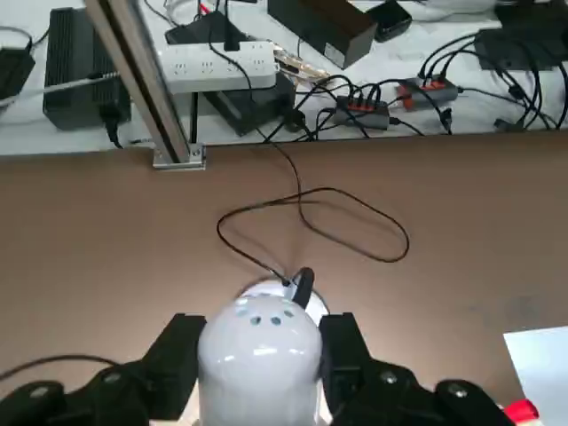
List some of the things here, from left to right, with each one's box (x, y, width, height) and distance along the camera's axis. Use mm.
- black box: [43, 8, 87, 122], 586 mm
- white power strip: [159, 42, 121, 51], 541 mm
- black box: [268, 0, 108, 69], 622 mm
- black box: [366, 0, 47, 43], 704 mm
- black box: [474, 26, 94, 45], 681 mm
- white paper sheet: [504, 327, 64, 99], 456 mm

